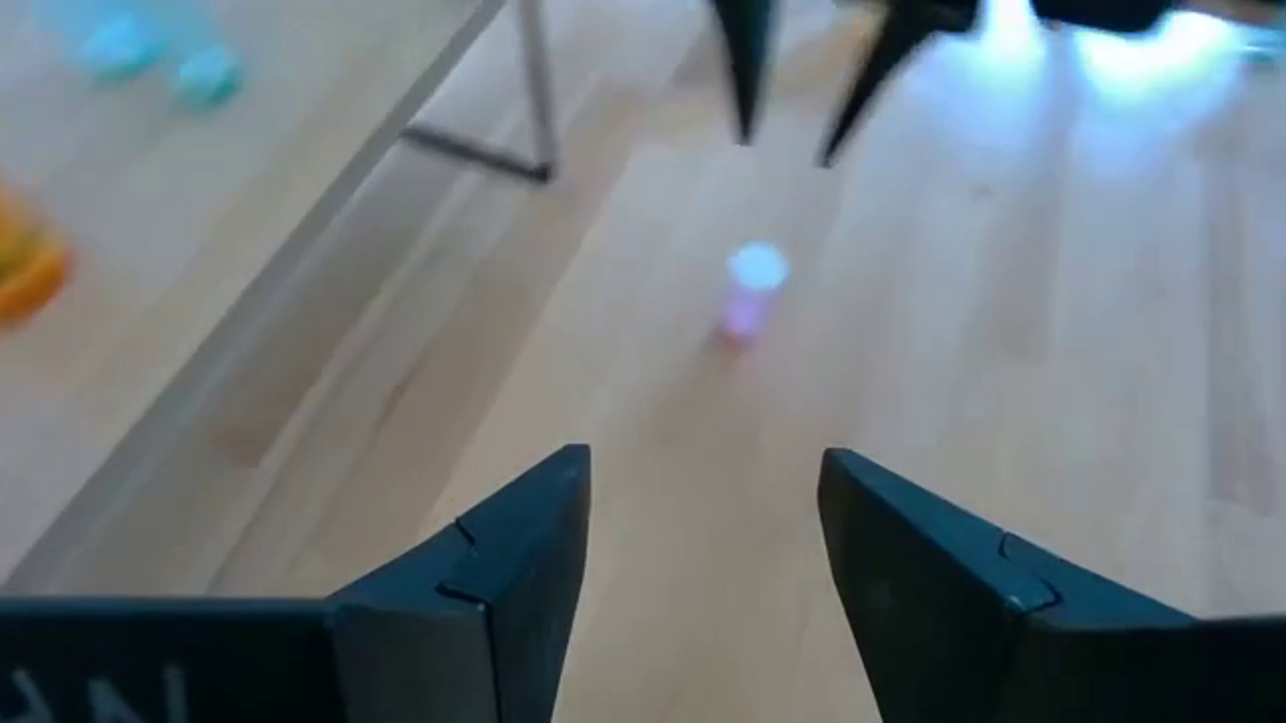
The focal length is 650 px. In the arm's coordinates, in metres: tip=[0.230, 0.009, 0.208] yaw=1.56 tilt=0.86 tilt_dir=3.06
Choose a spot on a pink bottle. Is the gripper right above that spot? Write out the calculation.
Pink bottle: pixel (754, 292)
Going straight down, the gripper lands at: (635, 641)
Offset right in the image ≈ 0.056 m
Offset up in the image ≈ 0.162 m
Image right, in the arm's axes = (cos(yaw), sin(yaw)) = (cos(1.56), sin(1.56)) = (0.011, 1.000)
Image up, in the arm's axes = (-sin(yaw), cos(yaw)) = (-1.000, 0.011)
Move = offset right * image right + offset up * image up = 0.056 * (0.011, 1.000) + 0.162 * (-1.000, 0.011) = (-0.161, 0.058) m
Goal = tip + move = (0.230, 0.009) + (-0.161, 0.058) = (0.069, 0.067) m
Distance to move = sqrt((-0.161)^2 + 0.058^2) = 0.171 m
Lined up (within 0.02 m)? 0.171 >= 0.02, so no
